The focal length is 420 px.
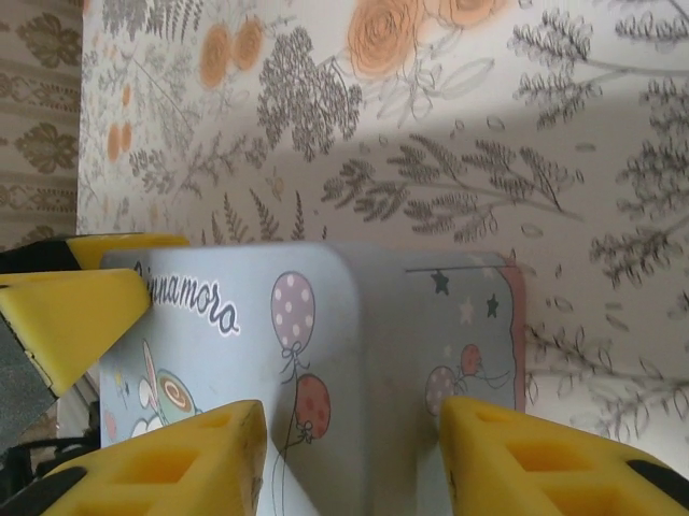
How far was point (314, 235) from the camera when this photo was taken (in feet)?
0.66

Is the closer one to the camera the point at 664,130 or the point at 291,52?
the point at 664,130

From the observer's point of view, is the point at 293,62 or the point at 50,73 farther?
the point at 50,73

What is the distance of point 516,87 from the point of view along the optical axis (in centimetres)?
13.1

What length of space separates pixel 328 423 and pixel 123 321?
0.288ft

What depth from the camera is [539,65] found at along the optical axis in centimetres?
12.6

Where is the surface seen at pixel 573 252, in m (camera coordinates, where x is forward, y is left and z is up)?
(0.120, -0.065, 0.002)

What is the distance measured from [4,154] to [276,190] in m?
0.53

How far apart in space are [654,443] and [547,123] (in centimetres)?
9.1

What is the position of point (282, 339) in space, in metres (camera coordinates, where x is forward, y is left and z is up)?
(0.093, 0.014, -0.018)

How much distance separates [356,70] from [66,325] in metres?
0.14

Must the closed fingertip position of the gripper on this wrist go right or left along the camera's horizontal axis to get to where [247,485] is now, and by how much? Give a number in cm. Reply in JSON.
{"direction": "left", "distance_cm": 2.0}

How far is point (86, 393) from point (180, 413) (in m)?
0.47

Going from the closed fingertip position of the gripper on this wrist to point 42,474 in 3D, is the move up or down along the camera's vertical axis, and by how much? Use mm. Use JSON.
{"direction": "down", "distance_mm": 152}

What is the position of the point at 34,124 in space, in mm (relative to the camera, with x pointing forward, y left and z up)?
(561, 422, 181)

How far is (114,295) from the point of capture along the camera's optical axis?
0.14 meters

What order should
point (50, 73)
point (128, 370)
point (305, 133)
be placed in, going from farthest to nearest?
point (50, 73)
point (305, 133)
point (128, 370)

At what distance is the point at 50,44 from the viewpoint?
0.56 metres

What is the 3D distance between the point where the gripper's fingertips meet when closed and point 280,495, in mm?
25

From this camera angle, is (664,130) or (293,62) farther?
(293,62)

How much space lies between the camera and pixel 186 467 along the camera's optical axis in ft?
0.23

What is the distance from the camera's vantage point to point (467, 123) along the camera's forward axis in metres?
0.14

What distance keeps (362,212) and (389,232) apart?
17mm

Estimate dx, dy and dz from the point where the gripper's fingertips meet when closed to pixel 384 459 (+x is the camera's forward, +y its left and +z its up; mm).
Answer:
(-13, -6, -3)

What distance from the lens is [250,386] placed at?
0.10m

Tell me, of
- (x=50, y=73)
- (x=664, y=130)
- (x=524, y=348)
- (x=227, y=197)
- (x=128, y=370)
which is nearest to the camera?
(x=664, y=130)

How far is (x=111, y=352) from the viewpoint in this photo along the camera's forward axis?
6.97 inches
